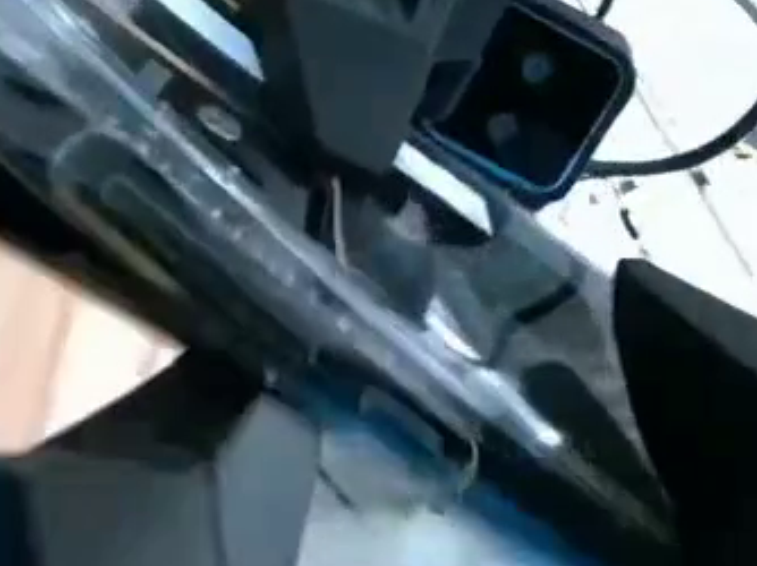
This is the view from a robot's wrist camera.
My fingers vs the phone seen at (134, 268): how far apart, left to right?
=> left 4.3 cm
